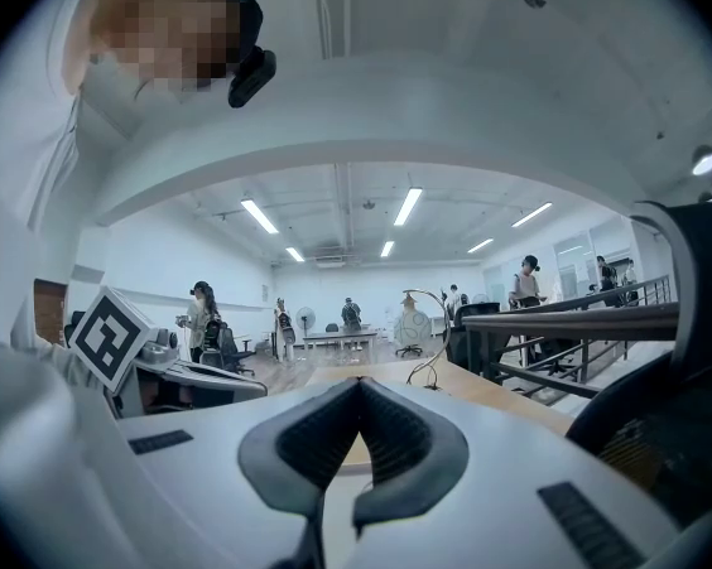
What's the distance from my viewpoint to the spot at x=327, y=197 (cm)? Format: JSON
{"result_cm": 347.2}
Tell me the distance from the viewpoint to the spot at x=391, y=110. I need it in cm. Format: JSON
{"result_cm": 104.5}
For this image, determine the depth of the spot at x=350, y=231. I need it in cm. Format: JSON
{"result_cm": 493.9}
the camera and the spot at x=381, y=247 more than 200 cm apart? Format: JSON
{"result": true}
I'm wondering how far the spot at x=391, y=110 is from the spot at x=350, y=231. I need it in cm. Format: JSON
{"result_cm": 391.8}
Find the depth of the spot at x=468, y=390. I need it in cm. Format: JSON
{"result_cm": 60.4}
